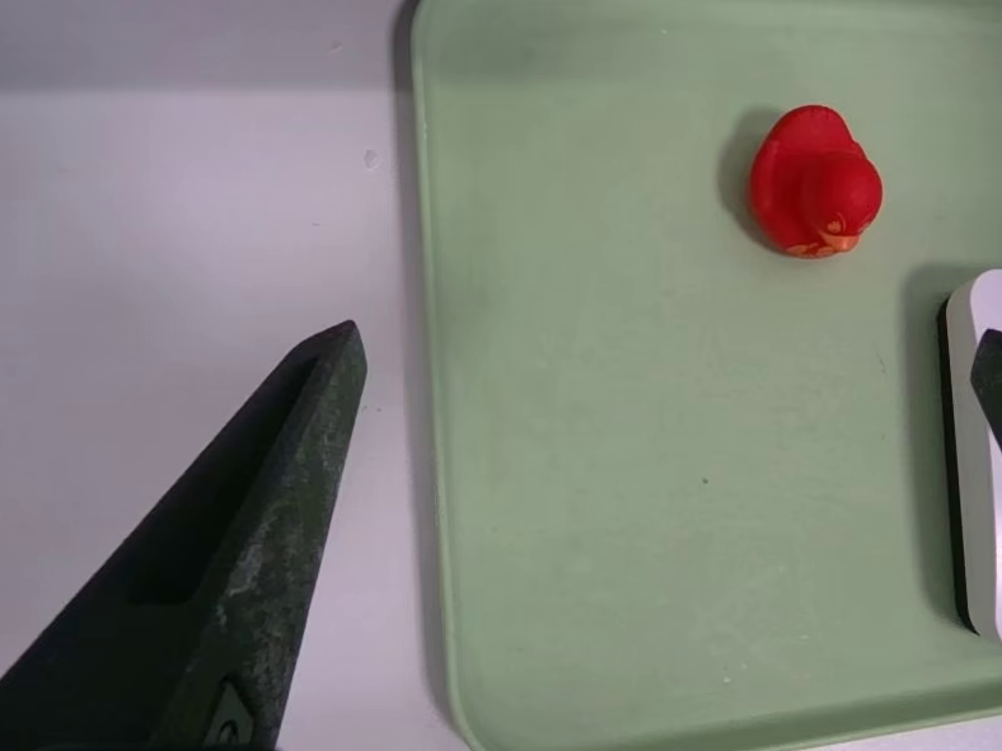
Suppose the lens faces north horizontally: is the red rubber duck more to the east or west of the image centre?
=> east
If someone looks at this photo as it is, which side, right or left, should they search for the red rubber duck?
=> right
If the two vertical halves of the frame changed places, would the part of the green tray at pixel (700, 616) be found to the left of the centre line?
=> yes
